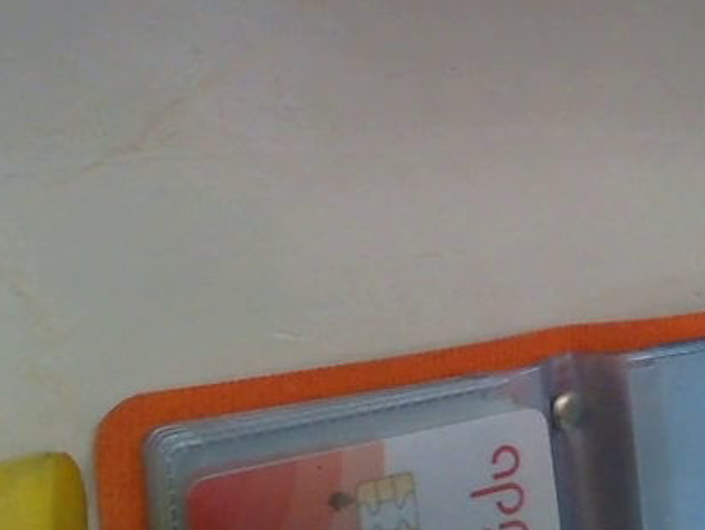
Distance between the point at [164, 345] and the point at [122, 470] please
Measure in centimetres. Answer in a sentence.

In the real scene, the point at [164, 345] and the point at [122, 470] are separated by 1.8 cm, point to point.

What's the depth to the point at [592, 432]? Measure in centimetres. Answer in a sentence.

The picture puts the point at [592, 432] at a depth of 11.3 cm.

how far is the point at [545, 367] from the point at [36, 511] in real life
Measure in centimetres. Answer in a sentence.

Taking depth into account, the point at [36, 511] and the point at [545, 367] are 7.8 cm apart.

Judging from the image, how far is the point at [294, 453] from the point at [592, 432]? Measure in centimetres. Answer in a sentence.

Measured in 3D, the distance from the point at [294, 453] to the point at [592, 432] is 5.1 cm.

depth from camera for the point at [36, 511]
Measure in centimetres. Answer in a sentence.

Along the camera's viewing axis, the point at [36, 511] is 8.9 cm out.

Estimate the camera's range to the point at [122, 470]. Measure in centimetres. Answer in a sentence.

In this image, the depth of the point at [122, 470] is roughly 9.9 cm.

